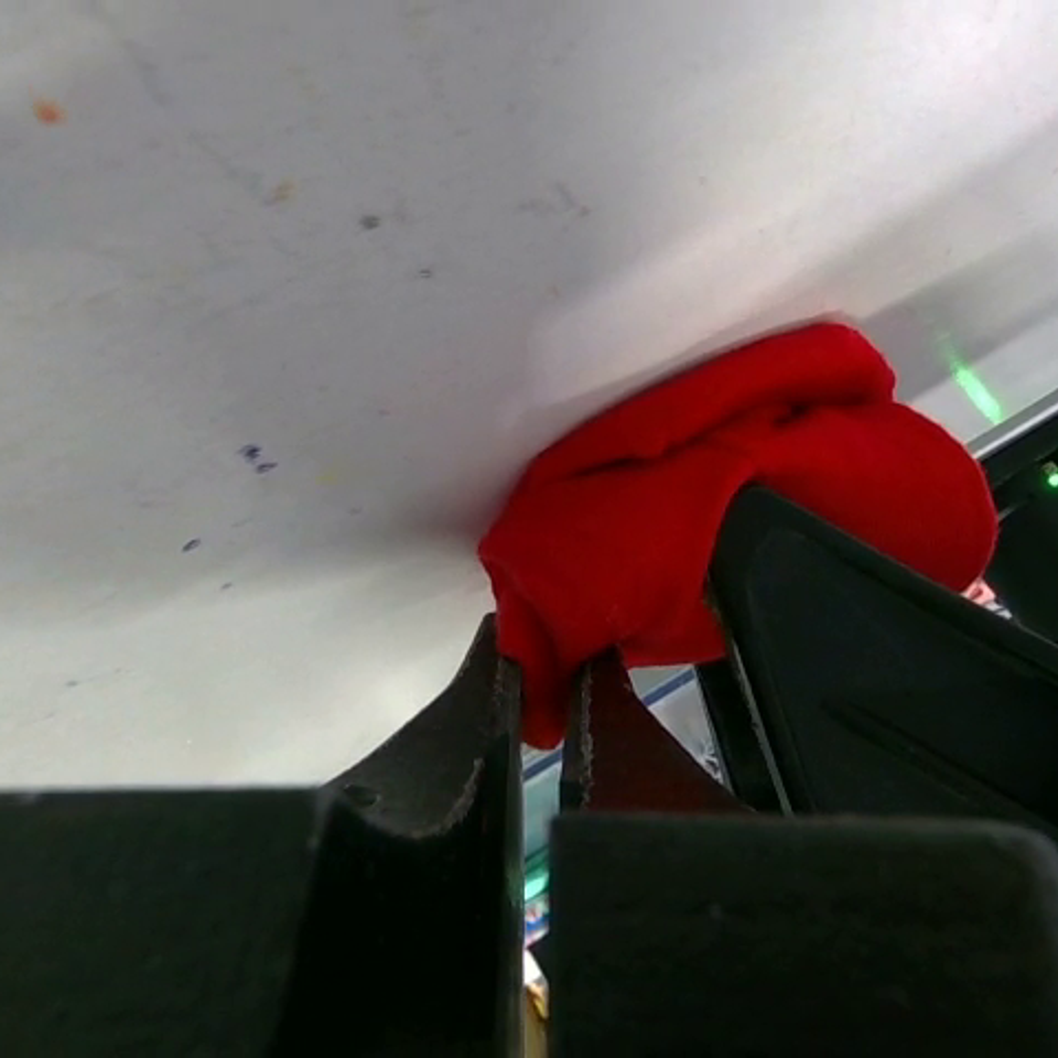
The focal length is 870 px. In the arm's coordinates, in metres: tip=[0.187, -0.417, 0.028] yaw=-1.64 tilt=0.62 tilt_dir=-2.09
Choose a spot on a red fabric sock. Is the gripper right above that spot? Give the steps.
Red fabric sock: at (594, 552)
Where the gripper would land: (503, 548)
Error right in the picture ~ 0.007 m
Error up in the picture ~ 0.028 m
Picture right, in the arm's axes = (cos(yaw), sin(yaw)) = (cos(-1.64), sin(-1.64)) = (-0.069, -0.998)
Picture up, in the arm's axes = (-sin(yaw), cos(yaw)) = (0.998, -0.069)
Move = error right * picture right + error up * picture up = 0.007 * (-0.069, -0.998) + 0.028 * (0.998, -0.069) = (0.027, -0.009) m
New position = tip + move = (0.187, -0.417) + (0.027, -0.009) = (0.214, -0.426) m
Length of the move = sqrt(0.027**2 + (-0.009)**2) = 0.028 m
Lined up (within 0.02 m)? 0.028 >= 0.02, so no
